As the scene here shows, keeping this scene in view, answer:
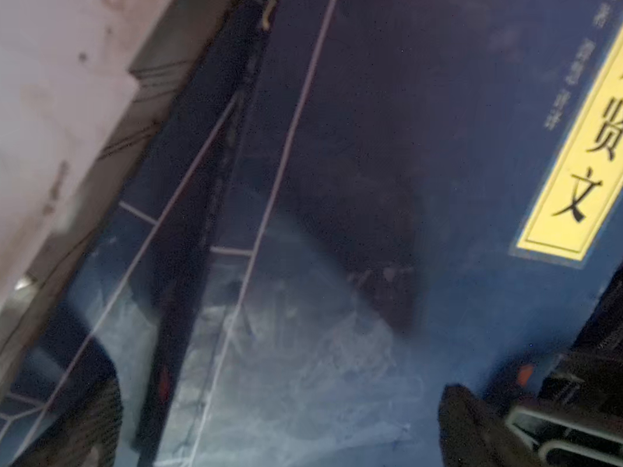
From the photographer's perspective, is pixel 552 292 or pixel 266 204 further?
pixel 552 292

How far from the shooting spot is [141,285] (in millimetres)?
80

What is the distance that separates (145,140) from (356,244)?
53 mm

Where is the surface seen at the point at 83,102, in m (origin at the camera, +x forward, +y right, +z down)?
(0.056, -0.035, -0.019)

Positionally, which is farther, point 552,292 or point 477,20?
point 552,292

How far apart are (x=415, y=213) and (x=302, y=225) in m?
0.027

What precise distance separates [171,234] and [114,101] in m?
0.028

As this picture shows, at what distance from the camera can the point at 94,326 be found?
0.080 meters

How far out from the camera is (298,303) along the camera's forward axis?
0.289 ft

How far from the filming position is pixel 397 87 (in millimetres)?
74

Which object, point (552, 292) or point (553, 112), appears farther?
point (552, 292)

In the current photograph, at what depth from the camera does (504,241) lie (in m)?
0.105

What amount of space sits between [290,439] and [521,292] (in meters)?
0.074

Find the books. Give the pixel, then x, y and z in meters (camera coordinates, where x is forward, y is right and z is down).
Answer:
(405, 145), at (0.080, 0.019, -0.017)

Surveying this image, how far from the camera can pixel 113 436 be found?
0.312 ft

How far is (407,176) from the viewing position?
0.276ft

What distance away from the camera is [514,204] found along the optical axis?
101 millimetres

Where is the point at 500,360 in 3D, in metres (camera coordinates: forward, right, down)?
(0.130, 0.057, 0.035)
